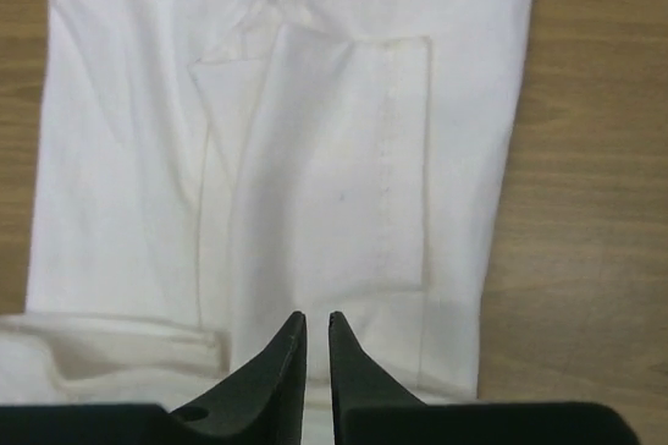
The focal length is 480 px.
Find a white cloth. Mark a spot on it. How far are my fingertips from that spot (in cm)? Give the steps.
Where the fingertips would meet: at (315, 322), depth ≈ 14.9 cm
White cloth: at (276, 137), depth ≈ 21.9 cm
Forward = object depth − fingertip depth = 21.9 − 14.9 = 7.0 cm
Right of the fingertips ≈ -2.1 cm
Down from the fingertips ≈ -7.5 cm
Straight-line distance = √(forward² + right² + down²) = √(7.0² + (-2.1)² + (-7.5)²) = 10.5 cm
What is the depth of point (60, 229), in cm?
24.3
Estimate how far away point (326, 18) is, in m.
0.22
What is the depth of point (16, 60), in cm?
25.2
